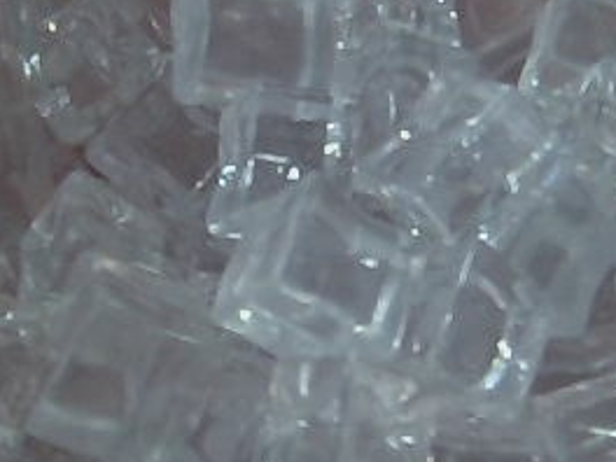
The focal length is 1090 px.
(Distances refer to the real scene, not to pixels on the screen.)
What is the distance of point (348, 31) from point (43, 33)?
5.4 cm

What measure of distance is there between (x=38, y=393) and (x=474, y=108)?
0.082 m

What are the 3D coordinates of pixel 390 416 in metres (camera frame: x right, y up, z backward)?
(0.012, -0.026, -0.150)

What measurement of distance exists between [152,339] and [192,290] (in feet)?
0.039

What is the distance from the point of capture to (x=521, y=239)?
171 millimetres

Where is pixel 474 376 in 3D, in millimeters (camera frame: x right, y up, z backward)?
(25, -22, -160)

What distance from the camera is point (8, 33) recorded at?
18.9 cm

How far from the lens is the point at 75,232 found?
16.6 cm

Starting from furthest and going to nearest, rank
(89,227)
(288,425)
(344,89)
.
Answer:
(344,89) > (89,227) > (288,425)

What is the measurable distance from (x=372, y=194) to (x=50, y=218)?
0.170 ft

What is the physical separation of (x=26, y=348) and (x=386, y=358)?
0.051 metres

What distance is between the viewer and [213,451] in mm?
155

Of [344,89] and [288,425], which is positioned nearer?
[288,425]

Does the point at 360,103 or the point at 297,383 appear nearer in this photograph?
the point at 297,383

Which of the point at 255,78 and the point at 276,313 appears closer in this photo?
the point at 276,313

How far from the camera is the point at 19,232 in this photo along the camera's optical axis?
0.602 feet

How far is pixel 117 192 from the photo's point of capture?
0.186 m

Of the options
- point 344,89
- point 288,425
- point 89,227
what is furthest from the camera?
point 344,89

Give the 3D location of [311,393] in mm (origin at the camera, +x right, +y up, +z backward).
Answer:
(0, -23, -150)

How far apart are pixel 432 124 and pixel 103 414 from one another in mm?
70

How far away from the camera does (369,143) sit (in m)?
0.182

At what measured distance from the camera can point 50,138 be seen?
19.4cm

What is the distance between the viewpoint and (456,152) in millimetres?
176
